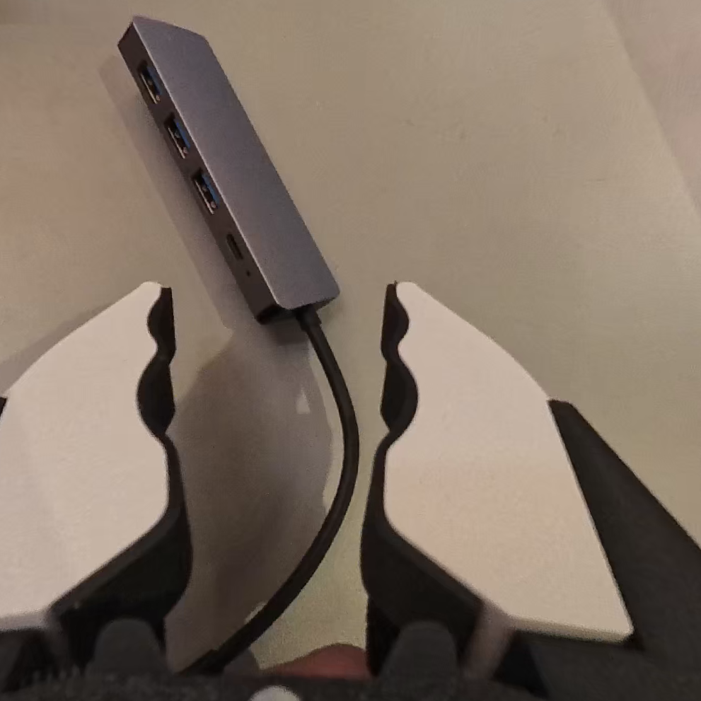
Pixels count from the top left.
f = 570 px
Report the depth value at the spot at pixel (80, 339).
about 9.8 cm
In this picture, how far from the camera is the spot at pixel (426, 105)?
about 21.6 cm
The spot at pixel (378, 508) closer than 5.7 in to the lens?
yes
